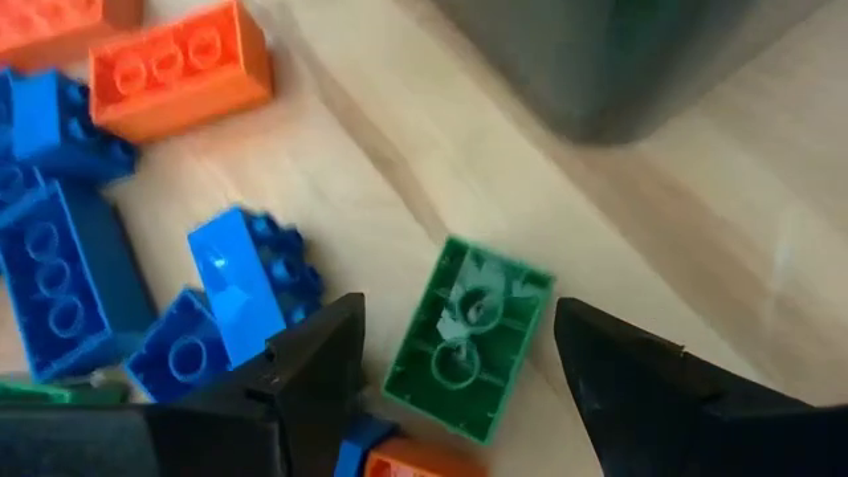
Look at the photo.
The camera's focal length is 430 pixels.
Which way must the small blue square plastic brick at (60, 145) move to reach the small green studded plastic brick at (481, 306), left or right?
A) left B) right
B

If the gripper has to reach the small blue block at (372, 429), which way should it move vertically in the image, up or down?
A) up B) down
B

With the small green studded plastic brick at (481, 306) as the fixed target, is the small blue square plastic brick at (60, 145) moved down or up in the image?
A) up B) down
B

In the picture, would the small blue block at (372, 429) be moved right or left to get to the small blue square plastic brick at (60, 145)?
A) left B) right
A

